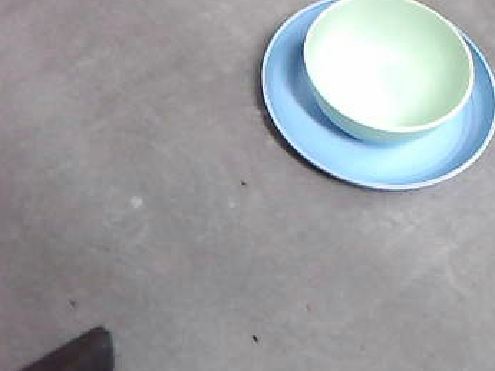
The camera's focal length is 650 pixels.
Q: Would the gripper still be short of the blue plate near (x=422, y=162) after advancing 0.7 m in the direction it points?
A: Nope
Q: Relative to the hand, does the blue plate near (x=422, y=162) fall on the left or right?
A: Right
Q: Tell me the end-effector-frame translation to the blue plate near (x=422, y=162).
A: Right by 0.064 m, down by 0.097 m, forward by 0.397 m
